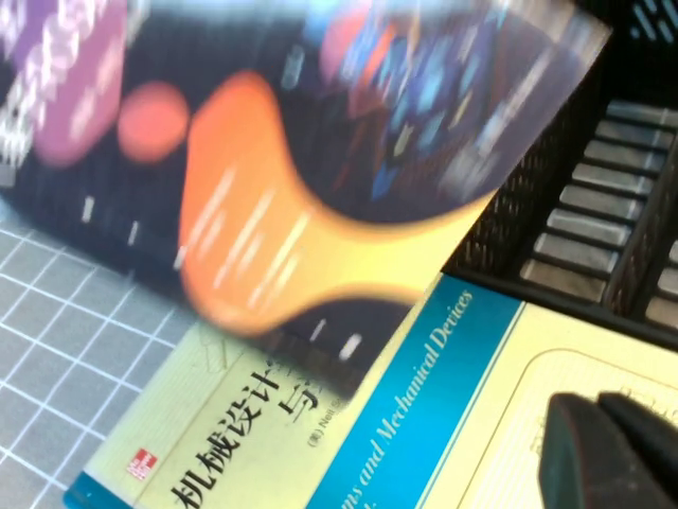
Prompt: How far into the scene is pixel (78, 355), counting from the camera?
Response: 50.2 cm

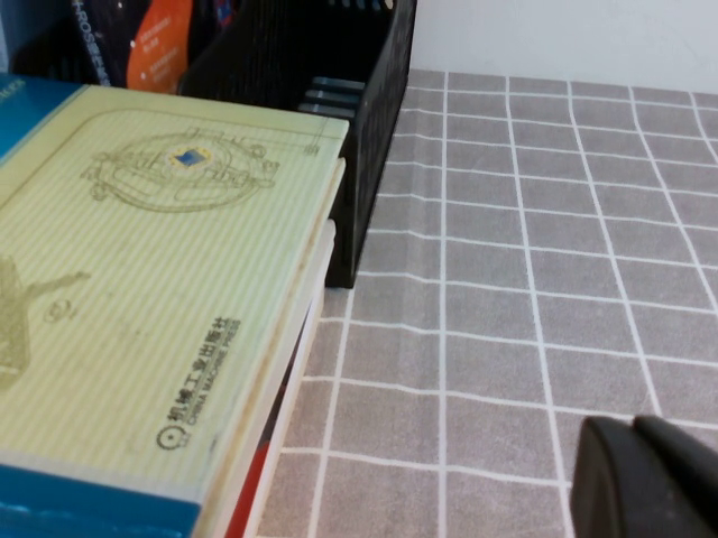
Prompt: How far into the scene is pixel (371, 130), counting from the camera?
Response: 35.4 cm

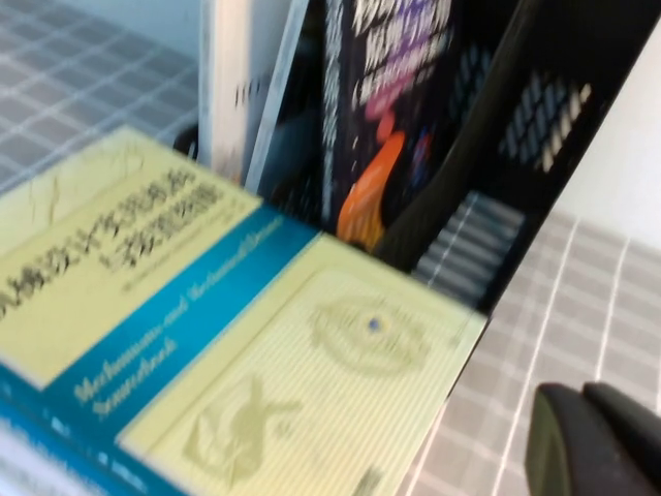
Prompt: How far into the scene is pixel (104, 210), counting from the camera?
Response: 37.1 cm

